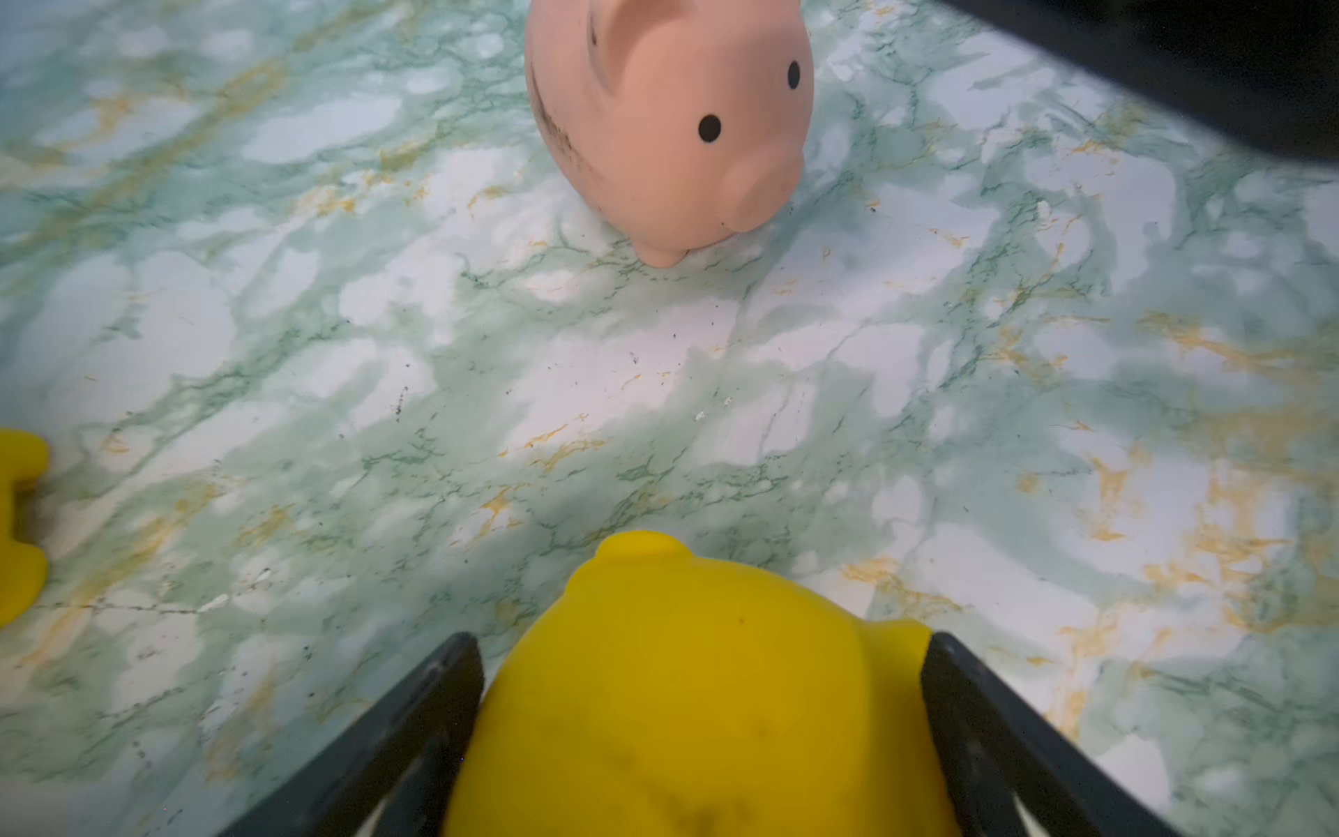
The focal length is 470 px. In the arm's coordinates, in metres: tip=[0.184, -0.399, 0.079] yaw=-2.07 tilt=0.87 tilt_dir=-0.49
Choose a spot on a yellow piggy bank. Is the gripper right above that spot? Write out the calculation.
Yellow piggy bank: at (696, 709)
Spot straight below the gripper: (691, 659)
Error right in the image ≈ 0.002 m
Error up in the image ≈ -0.005 m
Image right, in the arm's axes = (cos(yaw), sin(yaw)) = (cos(-2.07), sin(-2.07)) = (-0.479, -0.878)
Image up, in the arm's axes = (-sin(yaw), cos(yaw)) = (0.878, -0.479)
Move = error right × image right + error up × image up = 0.002 × (-0.479, -0.878) + (-0.005) × (0.878, -0.479) = (-0.005, 0.001) m
Goal = tip + move = (0.184, -0.399) + (-0.005, 0.001) = (0.179, -0.398) m
Distance to move = √((-0.005)² + 0.001²) = 0.005 m
Lined up (within 0.02 m)? 0.005 < 0.02, so yes
